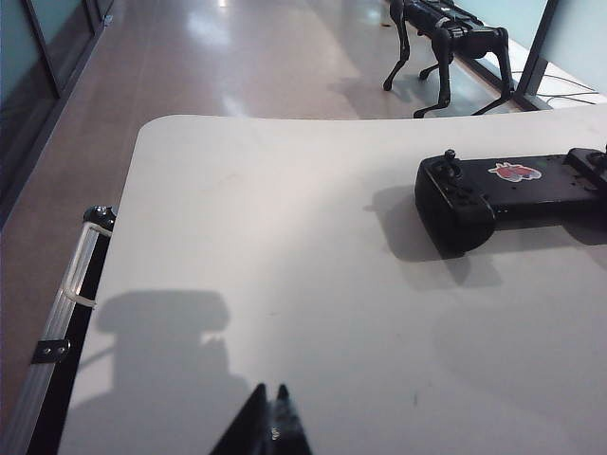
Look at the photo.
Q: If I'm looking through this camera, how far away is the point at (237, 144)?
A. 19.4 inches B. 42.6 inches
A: A
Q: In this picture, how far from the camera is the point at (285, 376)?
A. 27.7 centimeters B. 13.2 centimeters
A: A
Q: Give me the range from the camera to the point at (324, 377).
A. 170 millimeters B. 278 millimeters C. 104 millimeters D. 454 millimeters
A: B
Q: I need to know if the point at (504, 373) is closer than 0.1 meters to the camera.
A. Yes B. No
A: B
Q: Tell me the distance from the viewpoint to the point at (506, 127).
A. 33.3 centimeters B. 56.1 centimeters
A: B
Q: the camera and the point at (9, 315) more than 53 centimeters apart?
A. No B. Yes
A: B
